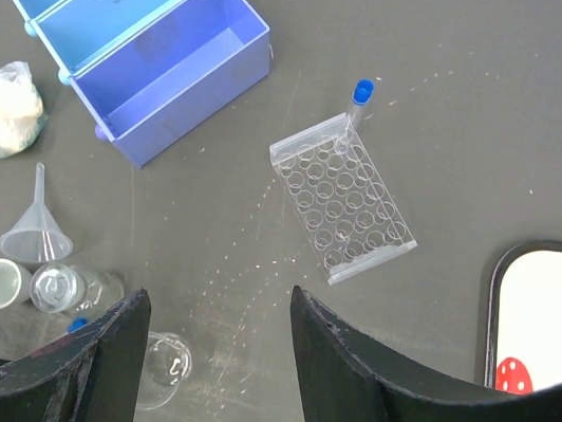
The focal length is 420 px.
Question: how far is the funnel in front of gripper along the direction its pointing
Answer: 175 mm

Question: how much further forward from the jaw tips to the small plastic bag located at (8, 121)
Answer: 279 mm

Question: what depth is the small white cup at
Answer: 383 mm

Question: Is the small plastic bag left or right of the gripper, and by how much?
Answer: Left: 219 mm

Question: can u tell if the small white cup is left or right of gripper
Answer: Left

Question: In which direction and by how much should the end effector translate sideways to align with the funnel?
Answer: Left: 183 mm

